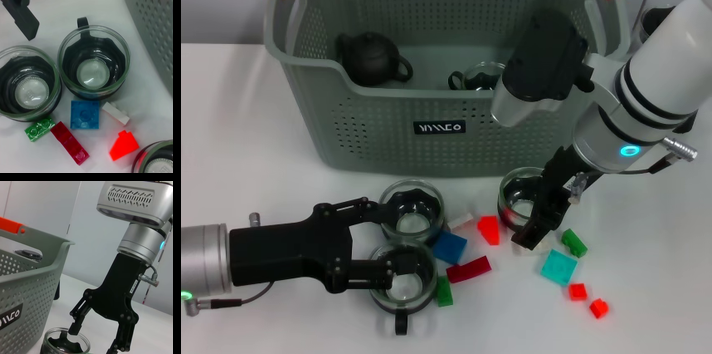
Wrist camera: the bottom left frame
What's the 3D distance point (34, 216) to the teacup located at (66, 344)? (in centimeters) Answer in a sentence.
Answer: I'd say 45.1 cm.
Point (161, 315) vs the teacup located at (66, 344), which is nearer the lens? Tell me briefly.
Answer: Closer: the teacup located at (66, 344)
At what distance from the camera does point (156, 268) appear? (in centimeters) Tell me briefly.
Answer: 87.3 cm or so.
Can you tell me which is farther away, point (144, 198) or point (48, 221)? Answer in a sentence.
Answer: I think point (48, 221).
